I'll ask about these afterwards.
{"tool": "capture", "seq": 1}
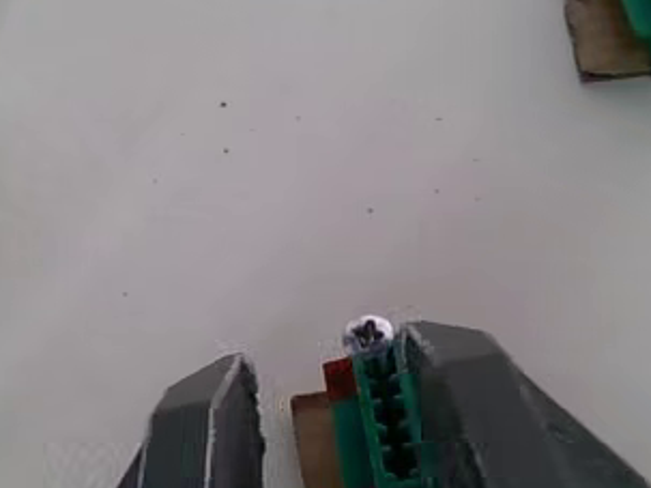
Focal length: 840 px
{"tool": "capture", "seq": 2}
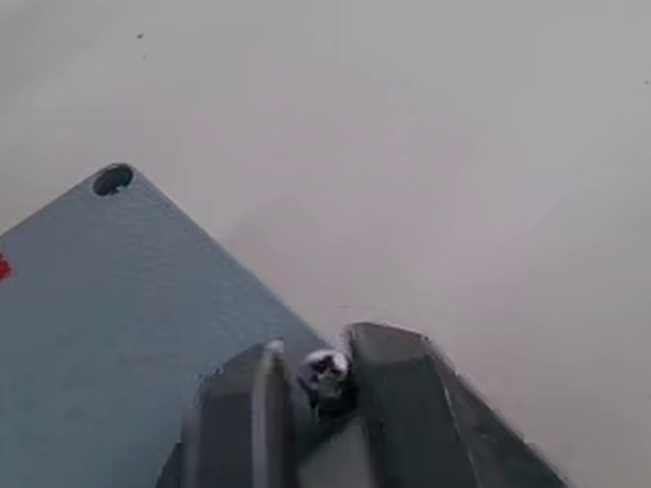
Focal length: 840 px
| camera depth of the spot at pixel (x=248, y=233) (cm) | 20 |
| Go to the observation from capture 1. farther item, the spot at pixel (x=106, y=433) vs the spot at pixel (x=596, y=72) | spot at pixel (x=596, y=72) |
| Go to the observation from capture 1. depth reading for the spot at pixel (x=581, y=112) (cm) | 15 |
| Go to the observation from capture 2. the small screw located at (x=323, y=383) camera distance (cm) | 11 |
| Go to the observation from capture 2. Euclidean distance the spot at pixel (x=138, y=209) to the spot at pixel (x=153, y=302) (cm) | 2 |
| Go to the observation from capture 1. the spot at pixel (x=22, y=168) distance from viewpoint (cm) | 14 |
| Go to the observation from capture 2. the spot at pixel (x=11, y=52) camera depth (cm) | 26 |
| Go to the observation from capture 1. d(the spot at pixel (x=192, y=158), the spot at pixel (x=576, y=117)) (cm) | 6 |
